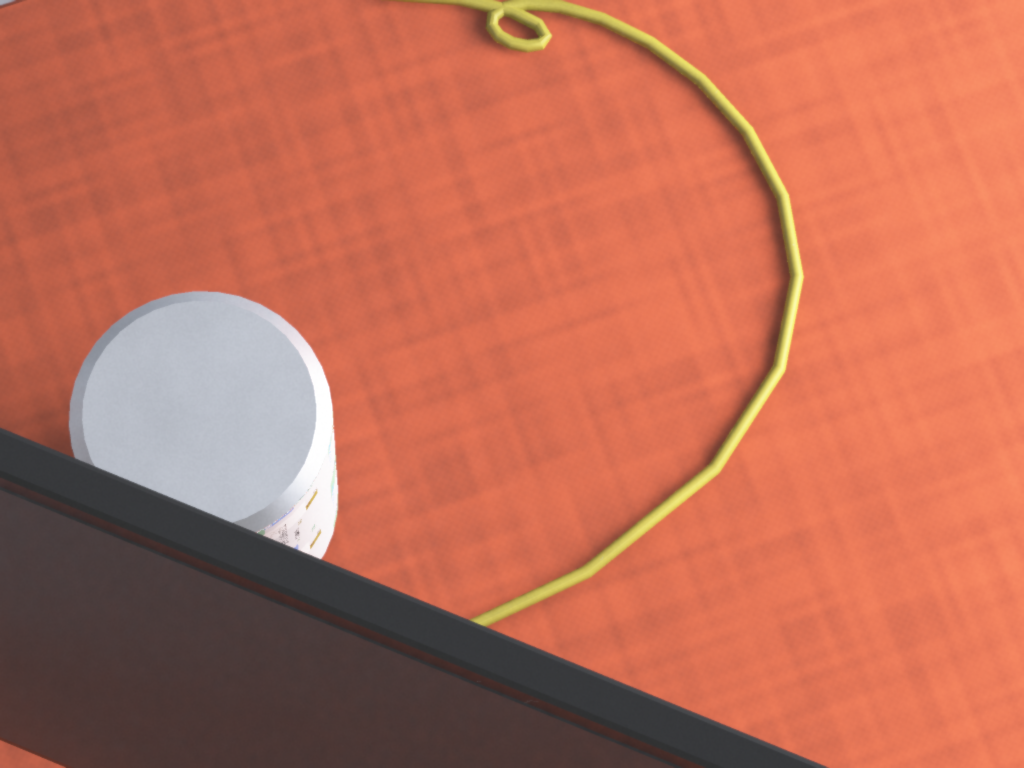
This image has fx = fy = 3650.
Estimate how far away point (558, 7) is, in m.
1.173
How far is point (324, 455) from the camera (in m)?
1.026
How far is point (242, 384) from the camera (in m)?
1.027
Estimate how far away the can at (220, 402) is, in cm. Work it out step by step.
Real size ≈ 7.4 cm
Edges: (91, 349), (334, 449)
Apparent size = √((334 − 91)² + (449 − 349)²) = 263 px
Distance = focal length × real size / apparent size = 3650 × 7.4 / 263 = 102.7 cm
